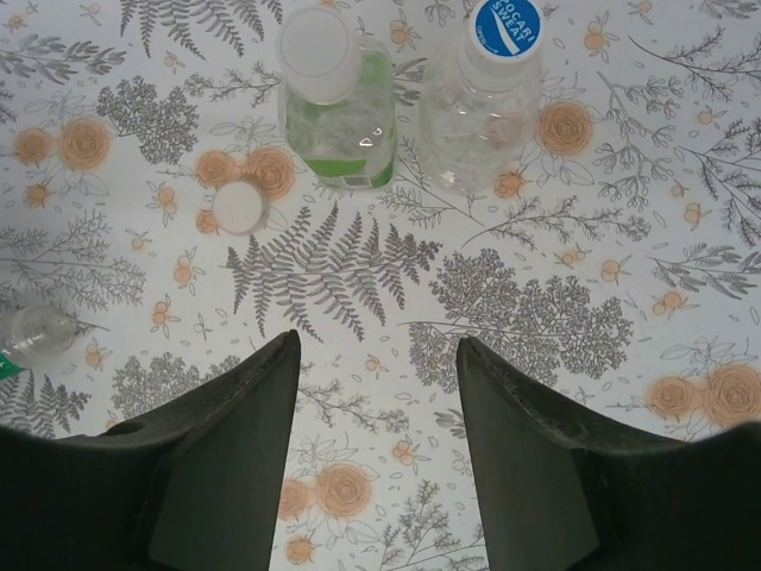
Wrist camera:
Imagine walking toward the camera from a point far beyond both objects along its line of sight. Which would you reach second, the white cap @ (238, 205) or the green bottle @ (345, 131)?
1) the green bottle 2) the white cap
1) the green bottle
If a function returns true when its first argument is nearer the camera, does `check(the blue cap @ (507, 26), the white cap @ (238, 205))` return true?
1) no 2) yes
2) yes
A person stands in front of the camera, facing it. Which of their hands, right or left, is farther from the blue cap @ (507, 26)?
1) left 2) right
2) right
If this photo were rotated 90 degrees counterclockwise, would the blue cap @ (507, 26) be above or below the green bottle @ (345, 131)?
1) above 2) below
1) above
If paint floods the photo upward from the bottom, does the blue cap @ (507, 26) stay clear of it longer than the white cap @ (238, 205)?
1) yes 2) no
1) yes
